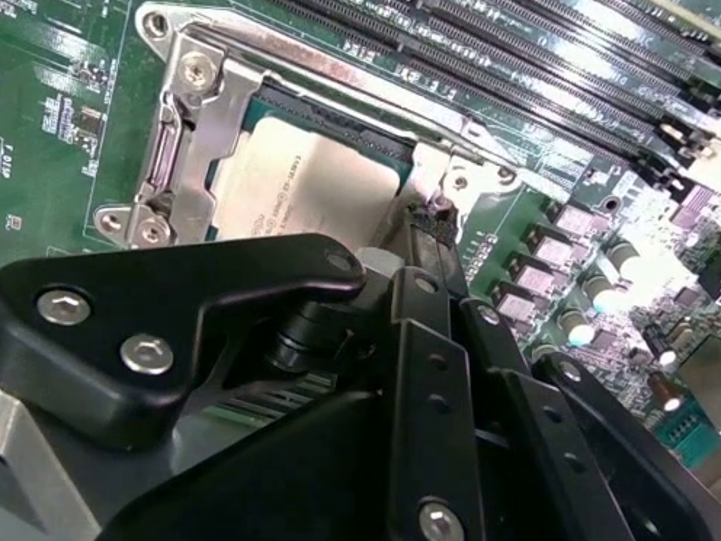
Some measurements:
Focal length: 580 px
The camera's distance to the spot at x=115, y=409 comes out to 6.9 centimetres.
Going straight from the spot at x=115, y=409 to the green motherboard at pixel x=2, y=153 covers 11.5 centimetres.
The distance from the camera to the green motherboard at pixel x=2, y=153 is 15.2 centimetres.
